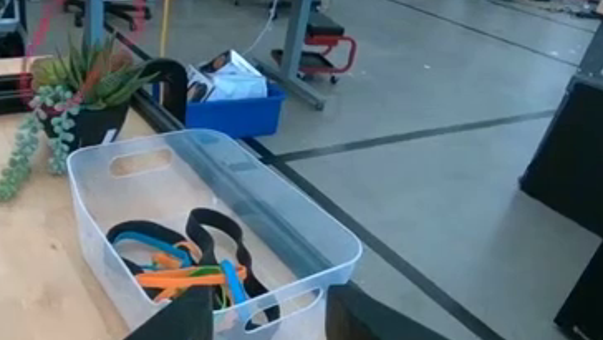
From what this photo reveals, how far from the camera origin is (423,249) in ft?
6.607

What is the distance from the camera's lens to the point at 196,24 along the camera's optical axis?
12.540 feet

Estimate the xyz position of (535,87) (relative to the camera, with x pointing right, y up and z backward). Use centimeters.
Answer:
(156.1, 54.8, -398.0)

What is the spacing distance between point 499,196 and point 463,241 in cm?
46.4

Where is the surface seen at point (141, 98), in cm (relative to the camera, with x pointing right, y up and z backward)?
(-19.4, 8.6, -63.6)

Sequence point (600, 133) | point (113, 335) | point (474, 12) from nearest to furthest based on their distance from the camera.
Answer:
point (113, 335)
point (600, 133)
point (474, 12)

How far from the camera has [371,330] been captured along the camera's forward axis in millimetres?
83

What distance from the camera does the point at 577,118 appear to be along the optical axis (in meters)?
2.348

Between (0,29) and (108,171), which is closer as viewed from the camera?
(108,171)

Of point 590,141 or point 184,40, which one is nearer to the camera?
point 590,141

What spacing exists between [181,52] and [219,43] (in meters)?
0.319

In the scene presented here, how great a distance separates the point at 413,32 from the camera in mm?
4843

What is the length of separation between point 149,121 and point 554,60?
4.656 meters

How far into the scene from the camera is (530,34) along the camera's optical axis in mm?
5367

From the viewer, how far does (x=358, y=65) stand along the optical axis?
3793 mm

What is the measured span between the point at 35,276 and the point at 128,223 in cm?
8.3

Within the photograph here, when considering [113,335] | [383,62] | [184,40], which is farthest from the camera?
[383,62]

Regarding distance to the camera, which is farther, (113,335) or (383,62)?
(383,62)

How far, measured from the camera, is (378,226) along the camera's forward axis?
209.4 cm

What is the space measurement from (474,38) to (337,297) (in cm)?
513.1

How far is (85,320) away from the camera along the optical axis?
342 mm

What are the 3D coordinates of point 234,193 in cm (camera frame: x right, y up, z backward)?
(-6.2, -2.1, -48.4)

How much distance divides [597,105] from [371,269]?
3.762 feet
